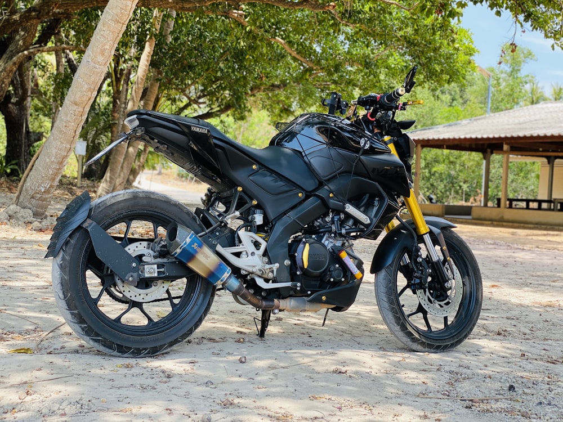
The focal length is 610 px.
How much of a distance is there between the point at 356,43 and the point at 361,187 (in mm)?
13698

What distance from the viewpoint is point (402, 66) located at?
58.1 ft

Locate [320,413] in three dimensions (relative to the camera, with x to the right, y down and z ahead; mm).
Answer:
(173, 893, 2699)

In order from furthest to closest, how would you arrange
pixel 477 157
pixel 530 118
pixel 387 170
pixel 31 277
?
pixel 477 157, pixel 530 118, pixel 31 277, pixel 387 170

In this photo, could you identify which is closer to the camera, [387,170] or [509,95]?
[387,170]

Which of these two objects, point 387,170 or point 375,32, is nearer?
point 387,170

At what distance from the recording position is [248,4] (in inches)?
486

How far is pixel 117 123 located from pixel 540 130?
12322 millimetres

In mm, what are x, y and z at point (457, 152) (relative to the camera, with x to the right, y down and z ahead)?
(10591, -3508, 36812)

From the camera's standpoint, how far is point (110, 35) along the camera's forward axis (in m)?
7.16

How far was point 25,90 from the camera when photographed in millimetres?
16172

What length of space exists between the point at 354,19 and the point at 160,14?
13.5 feet

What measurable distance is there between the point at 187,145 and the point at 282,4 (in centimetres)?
751

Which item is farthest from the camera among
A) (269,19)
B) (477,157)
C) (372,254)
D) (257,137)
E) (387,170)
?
(257,137)

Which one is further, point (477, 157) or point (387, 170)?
point (477, 157)

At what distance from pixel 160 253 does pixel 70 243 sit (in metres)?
0.48

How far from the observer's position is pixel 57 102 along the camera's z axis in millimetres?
18406

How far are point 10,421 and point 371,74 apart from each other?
14.4 meters

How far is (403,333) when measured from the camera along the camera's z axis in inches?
153

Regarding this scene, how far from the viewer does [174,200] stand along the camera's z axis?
3.51m

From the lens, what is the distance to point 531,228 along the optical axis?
18.2 meters

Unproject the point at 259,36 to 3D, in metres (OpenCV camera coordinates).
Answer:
(-0.42, -3.35, 11.71)

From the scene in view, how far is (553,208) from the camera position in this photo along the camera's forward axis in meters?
23.8
